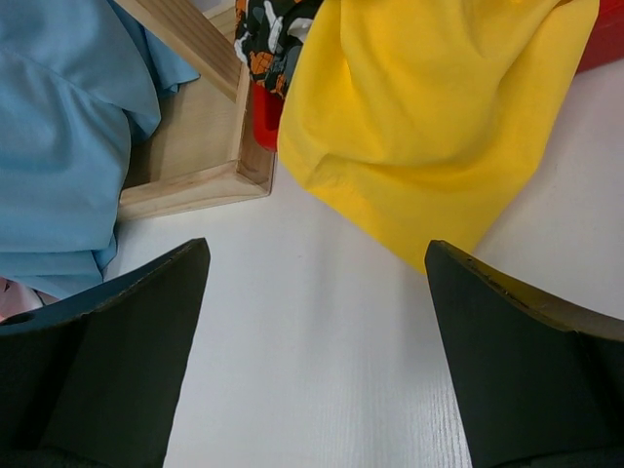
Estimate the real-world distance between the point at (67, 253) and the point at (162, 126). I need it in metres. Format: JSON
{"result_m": 0.202}

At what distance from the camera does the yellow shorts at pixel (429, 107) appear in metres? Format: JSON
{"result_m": 0.224}

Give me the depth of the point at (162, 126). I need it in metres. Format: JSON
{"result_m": 0.517}

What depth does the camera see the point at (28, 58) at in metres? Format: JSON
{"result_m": 0.365}

